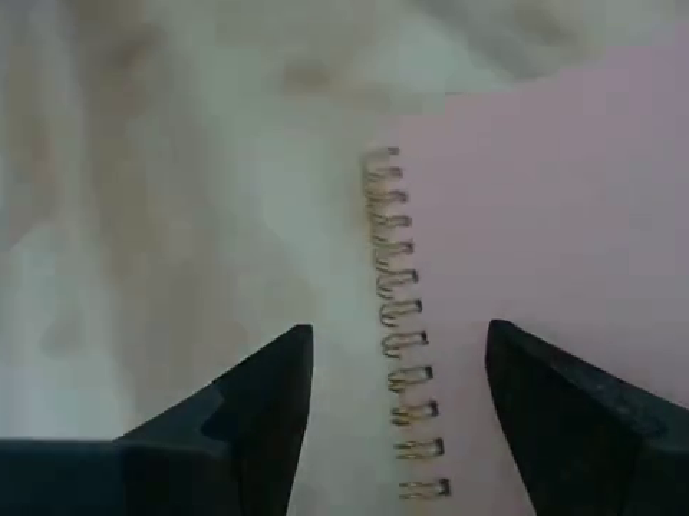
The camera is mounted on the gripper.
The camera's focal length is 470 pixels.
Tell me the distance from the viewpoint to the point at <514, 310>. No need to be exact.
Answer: 0.12 m
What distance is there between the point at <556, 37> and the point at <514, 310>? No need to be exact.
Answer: 0.09 m
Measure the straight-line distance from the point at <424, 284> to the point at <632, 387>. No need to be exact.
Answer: 0.07 m
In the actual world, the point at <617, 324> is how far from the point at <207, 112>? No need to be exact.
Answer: 0.18 m
